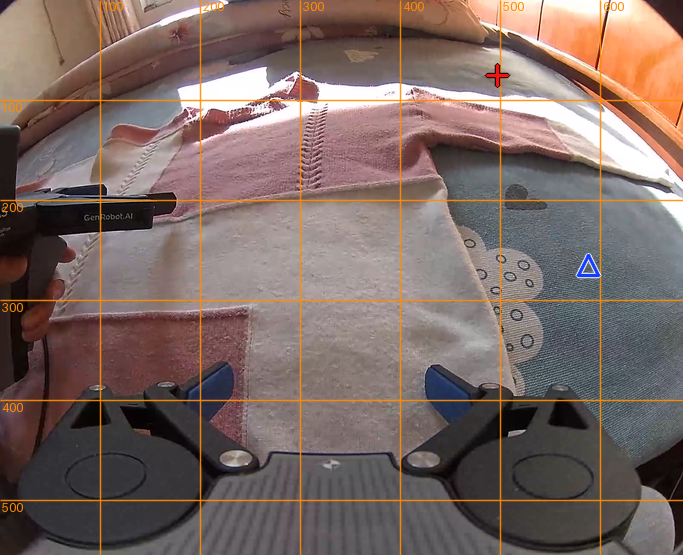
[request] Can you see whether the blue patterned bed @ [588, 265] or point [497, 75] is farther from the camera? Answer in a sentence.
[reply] Point [497, 75] is further away.
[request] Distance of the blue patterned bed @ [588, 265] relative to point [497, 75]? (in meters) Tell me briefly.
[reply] approx 0.490m
